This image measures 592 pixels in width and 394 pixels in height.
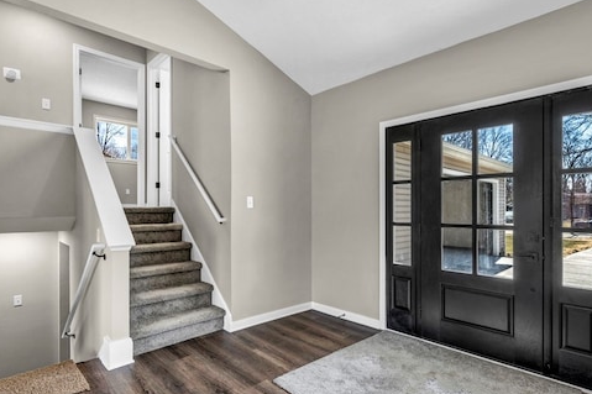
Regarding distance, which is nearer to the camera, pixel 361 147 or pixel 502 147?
pixel 502 147

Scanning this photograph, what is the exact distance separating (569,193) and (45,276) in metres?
5.78

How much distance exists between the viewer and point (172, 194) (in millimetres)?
4581

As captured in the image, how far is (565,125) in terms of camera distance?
8.06ft

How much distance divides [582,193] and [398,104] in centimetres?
160

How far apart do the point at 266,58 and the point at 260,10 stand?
0.61 meters

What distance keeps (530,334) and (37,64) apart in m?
5.81

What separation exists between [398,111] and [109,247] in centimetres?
276

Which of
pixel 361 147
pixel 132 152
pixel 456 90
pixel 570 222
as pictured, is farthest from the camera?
pixel 132 152

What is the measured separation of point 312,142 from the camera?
4184 mm

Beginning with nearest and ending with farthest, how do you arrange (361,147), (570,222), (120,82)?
(570,222), (361,147), (120,82)

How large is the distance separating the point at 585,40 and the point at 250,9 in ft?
8.16

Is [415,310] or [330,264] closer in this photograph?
[415,310]

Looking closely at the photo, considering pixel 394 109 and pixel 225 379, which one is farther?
pixel 394 109

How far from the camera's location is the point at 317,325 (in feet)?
11.7

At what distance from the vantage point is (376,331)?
3.41 m

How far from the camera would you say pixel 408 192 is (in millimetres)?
3320

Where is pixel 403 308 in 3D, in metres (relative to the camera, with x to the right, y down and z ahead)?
(1.00, 1.04, 3.32)

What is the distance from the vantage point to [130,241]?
2.71 m

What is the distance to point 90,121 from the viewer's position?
276 inches

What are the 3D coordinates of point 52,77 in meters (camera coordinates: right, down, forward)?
(-3.10, -1.52, 4.44)

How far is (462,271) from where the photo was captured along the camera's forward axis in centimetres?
294

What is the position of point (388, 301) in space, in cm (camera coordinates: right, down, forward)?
(89, 102, 343)
